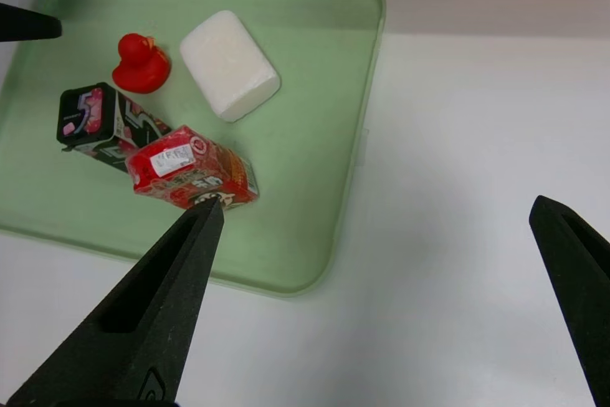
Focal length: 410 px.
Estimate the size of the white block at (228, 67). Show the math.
True size ≈ 8.8 cm
Edge pixels: (199, 25), (256, 107)
Size in pixels = √((256 − 199)² + (107 − 25)²) = 100 px
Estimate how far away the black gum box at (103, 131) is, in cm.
30.5
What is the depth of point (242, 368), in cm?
30.1
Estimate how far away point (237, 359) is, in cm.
30.4
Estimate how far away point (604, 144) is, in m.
0.275
